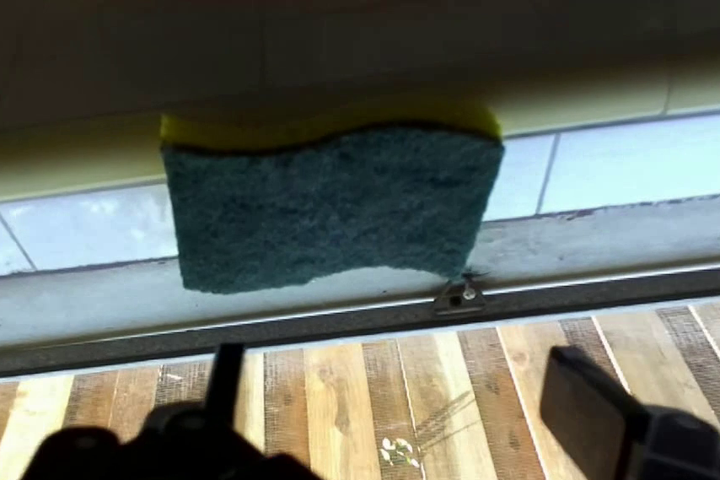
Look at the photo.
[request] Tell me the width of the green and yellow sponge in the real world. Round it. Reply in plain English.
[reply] Probably around 7 cm.
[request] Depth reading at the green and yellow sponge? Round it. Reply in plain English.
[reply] Looks like 22 cm.
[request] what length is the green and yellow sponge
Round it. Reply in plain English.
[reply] 11 cm or so.
